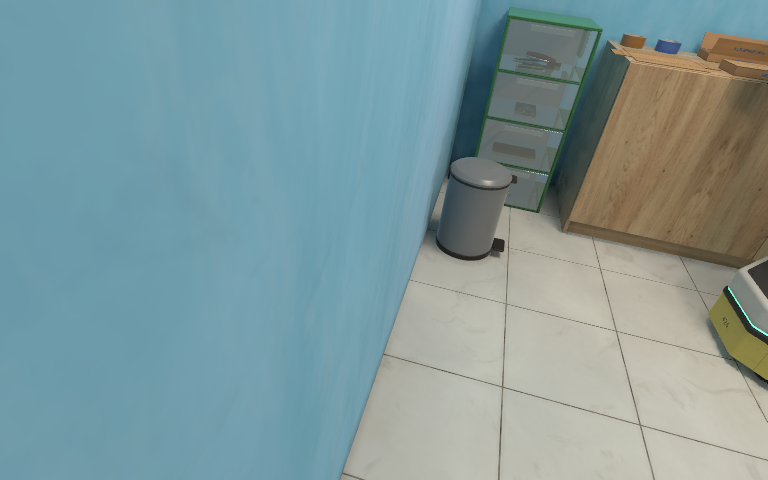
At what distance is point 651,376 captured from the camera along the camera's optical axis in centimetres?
146.3

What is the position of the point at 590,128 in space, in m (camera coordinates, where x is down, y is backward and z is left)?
(-0.524, -2.100, -0.970)

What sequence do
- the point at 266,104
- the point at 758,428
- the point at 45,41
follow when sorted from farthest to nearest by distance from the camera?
the point at 758,428
the point at 266,104
the point at 45,41

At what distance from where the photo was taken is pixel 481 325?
5.171ft

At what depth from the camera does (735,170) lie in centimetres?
182.5

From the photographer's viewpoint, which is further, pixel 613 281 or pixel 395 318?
pixel 613 281

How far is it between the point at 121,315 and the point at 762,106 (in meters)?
2.212

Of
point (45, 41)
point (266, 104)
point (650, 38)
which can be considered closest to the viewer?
point (45, 41)

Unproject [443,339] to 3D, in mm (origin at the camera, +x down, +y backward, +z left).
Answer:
(334, -1500, -200)

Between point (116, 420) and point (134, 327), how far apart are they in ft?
0.149

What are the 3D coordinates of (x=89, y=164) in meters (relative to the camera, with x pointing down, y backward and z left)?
(-0.027, -0.162, 0.107)

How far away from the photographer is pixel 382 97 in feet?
1.927

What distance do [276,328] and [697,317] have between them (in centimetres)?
190.2

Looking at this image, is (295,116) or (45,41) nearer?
(45,41)

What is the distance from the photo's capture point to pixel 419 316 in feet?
5.183

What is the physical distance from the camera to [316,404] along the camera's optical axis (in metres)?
0.626

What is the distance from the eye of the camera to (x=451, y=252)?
189.4cm

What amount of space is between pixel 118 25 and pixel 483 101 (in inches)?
98.54

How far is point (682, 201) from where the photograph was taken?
1941 mm

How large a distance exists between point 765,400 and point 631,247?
852mm

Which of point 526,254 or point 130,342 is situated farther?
point 526,254

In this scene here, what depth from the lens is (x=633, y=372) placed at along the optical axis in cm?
146.9

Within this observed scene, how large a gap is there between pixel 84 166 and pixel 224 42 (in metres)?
0.101
